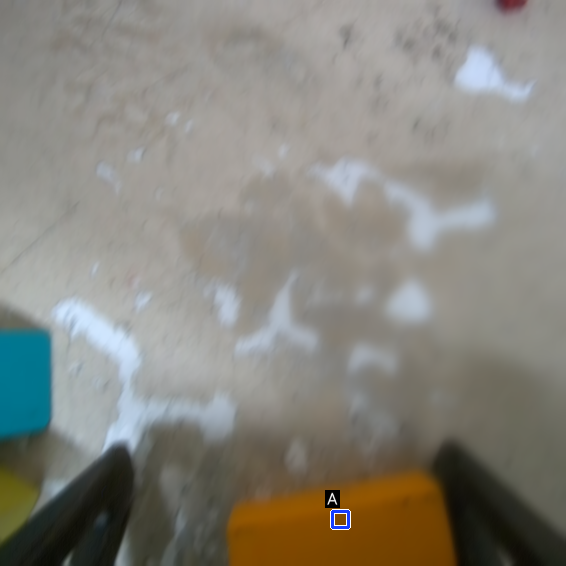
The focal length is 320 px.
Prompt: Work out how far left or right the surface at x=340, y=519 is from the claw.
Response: Right 15 millimeters.

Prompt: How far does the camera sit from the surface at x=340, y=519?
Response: 79 millimeters.

